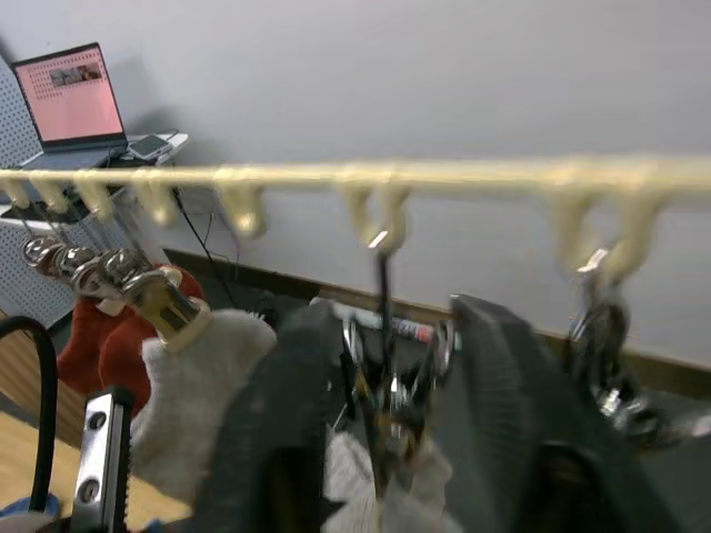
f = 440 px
Given point 512,339 and point 42,72, return the one farther from the camera. Answer: point 42,72
Given point 222,21 and point 39,70, return the one farther from the camera. Answer: point 39,70
Given point 644,204 and point 56,126, return the one farther from the camera. Answer: point 56,126
What's the depth to point 87,37? Answer: ~1.052 m
If I drew a straight line from point 512,339 to point 644,204, how long would it be? Answer: ~0.042 m
